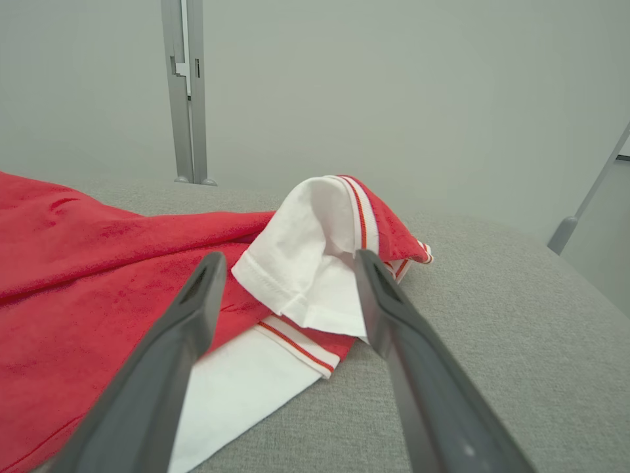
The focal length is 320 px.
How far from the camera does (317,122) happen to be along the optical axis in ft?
2.361

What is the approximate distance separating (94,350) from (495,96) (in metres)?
0.837

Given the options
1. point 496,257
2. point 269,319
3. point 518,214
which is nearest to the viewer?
point 269,319

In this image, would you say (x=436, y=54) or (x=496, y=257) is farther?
(x=436, y=54)

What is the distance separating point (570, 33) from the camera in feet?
2.214

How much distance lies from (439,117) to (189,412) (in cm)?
75.1

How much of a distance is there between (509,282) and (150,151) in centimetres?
73.7

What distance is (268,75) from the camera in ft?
2.174

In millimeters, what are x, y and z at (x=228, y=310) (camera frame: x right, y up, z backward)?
(-61, -52, -224)

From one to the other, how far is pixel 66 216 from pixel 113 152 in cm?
58.2

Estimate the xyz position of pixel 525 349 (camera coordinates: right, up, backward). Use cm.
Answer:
(16.5, -8.9, -27.2)

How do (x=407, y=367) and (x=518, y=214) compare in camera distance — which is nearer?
(x=407, y=367)

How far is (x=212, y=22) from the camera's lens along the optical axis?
1.985ft

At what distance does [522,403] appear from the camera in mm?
230

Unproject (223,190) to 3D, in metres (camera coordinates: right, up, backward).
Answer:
(-0.129, 0.065, -0.445)

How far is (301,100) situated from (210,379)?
628 millimetres

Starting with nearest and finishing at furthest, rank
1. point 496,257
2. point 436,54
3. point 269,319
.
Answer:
1. point 269,319
2. point 496,257
3. point 436,54

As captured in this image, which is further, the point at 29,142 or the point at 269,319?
the point at 29,142

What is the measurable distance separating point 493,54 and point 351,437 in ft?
2.522

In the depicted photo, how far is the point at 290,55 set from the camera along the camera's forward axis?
0.647m

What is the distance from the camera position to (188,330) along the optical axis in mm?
76

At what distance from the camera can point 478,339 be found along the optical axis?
0.270 metres

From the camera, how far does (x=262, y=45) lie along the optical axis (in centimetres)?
63.4
